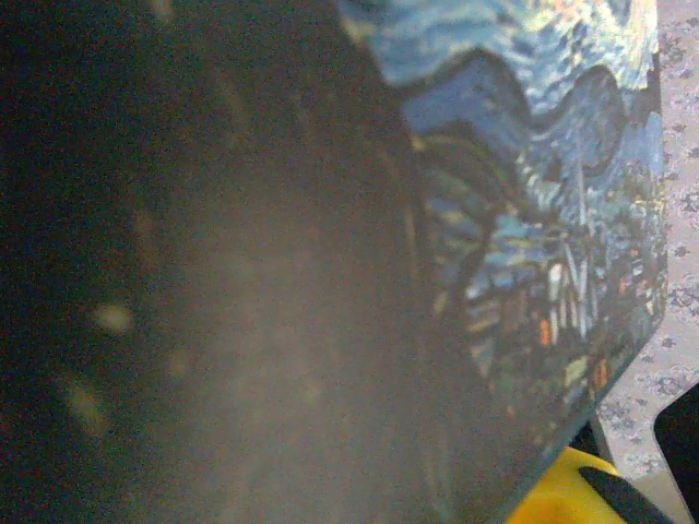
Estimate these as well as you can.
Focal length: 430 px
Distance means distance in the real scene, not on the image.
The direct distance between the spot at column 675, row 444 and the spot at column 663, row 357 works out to 51 cm.
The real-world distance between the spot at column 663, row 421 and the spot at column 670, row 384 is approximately 52 cm.
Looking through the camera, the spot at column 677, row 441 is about 12 cm away.
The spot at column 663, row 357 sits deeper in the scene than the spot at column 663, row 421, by 41 cm.
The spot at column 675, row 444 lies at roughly 12 cm from the camera.
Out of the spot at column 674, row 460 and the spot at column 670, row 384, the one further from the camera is the spot at column 670, row 384.
